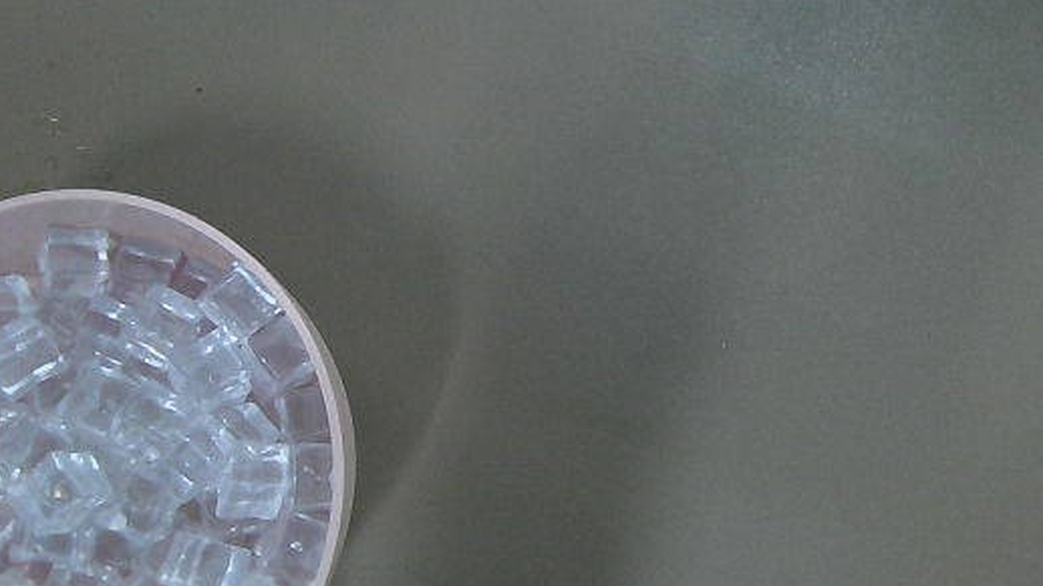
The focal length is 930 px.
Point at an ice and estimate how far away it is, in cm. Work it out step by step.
Pixel: (21, 355)
Opposite edges: (1, 328), (37, 383)
Span in the image = √((37 - 1)² + (383 - 328)²) = 66 px
Physical span ≈ 2.5 cm
Depth = focal length · physical span / span in the image = 930 · 2.5 / 66 = 35.2 cm
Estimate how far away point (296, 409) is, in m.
0.354
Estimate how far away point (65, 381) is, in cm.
35.9
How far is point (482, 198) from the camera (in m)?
0.409
